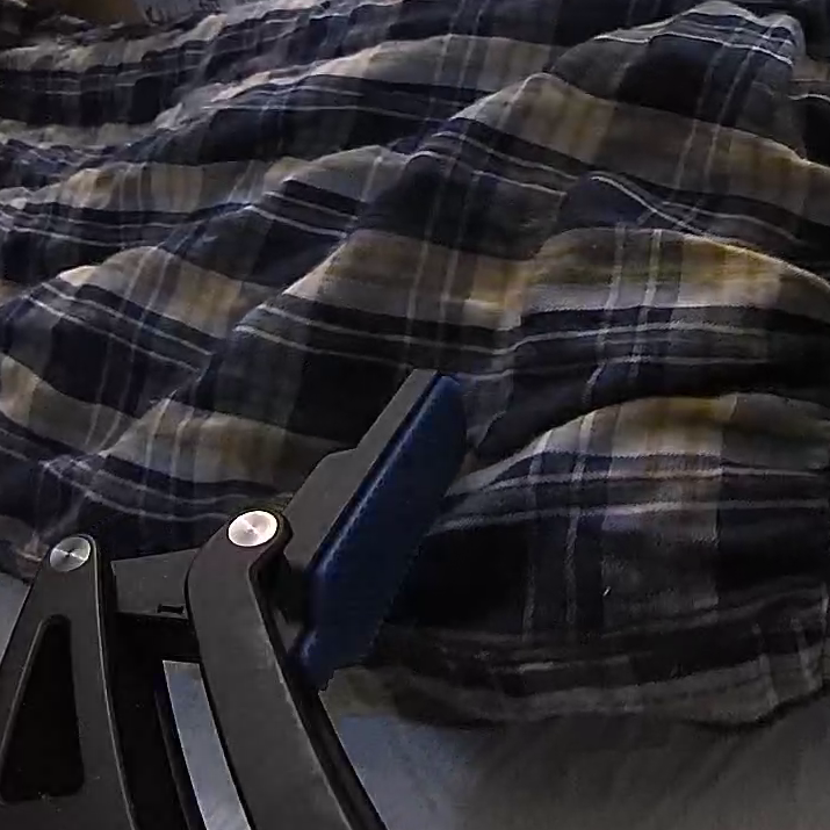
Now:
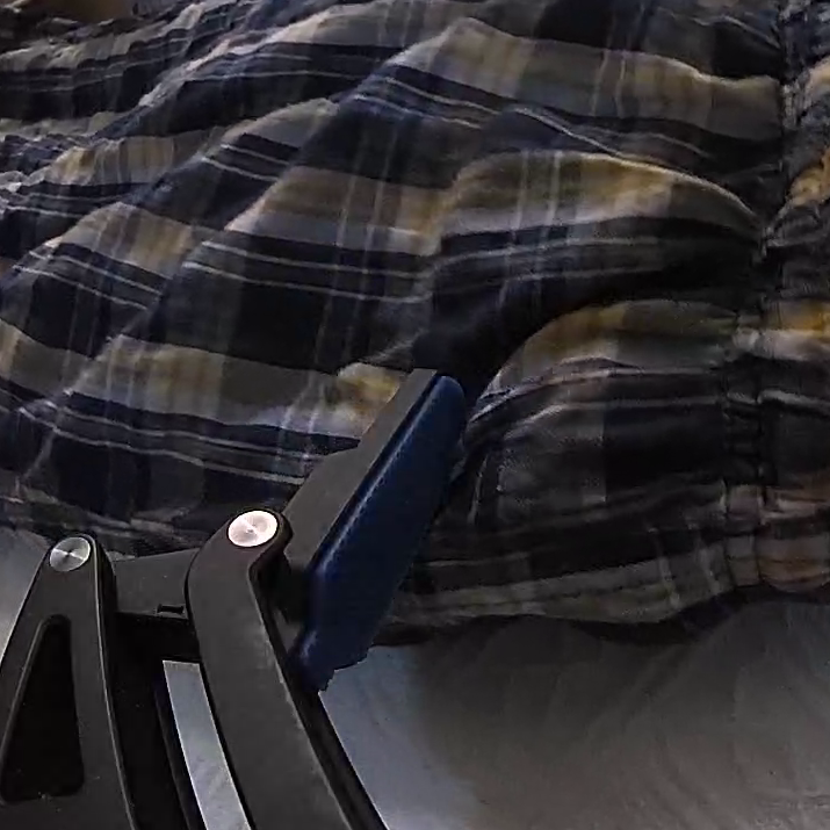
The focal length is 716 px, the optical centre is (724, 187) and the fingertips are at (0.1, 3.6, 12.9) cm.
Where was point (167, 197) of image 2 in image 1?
[211, 248]
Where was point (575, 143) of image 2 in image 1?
[663, 220]
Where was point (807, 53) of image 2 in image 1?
out of view
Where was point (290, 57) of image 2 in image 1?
[338, 91]
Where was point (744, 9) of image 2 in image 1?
out of view
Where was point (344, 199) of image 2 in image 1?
[415, 267]
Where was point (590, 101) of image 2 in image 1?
[674, 174]
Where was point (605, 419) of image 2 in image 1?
[717, 521]
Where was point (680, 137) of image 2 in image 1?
[773, 221]
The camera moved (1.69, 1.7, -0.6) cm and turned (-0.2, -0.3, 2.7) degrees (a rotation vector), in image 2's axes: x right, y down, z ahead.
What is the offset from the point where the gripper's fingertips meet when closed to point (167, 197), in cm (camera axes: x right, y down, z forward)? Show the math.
Match in image 1: (211, 248)
Lens distortion: too large to triangulate
Estimated depth ≈ 14.8 cm
Right of the camera ≈ -14.8 cm
Down from the camera ≈ 0.3 cm
From the fingertips = (right, down, depth) - fingertips = (-14.8, 0.3, 14.8) - (0.1, 3.6, 12.9) = (-14.9, -3.3, 1.9) cm
Is that point where the fingertips would close? no
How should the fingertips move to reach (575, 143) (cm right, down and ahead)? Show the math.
Match in image 1: (663, 220)
Lens distortion: small
Corrected for the turn = (663, 220) rotated by (0.2, 0.3, -2.7) degrees = (668, 220)
Parallax in x = 668 - 575 = 93 px
Pixels from centre = 668 - 724 = -56 px
Depth = (focal length × move right - pixels from centre × move ahead) / parallax = (716 × 1.69 - (-56) × (-0.6)) / 93 = (1210.04 - 33.6) / 93 = 1176.44 / 93 = 12.6 cm
Right of the camera = (x - centre x) × depth / focal length = (575 - 724) × 12.6 / 716 = -2.6 cm
Down from the camera = (y - centre y) × depth / focal length = (143 - 187) × 12.6 / 716 = -0.8 cm
From the fingertips = (right, down, depth) - fingertips = (-2.6, -0.8, 12.6) - (0.1, 3.6, 12.9) = (-2.7, -4.4, -0.3) cm
Is that point where the fingertips would close? no
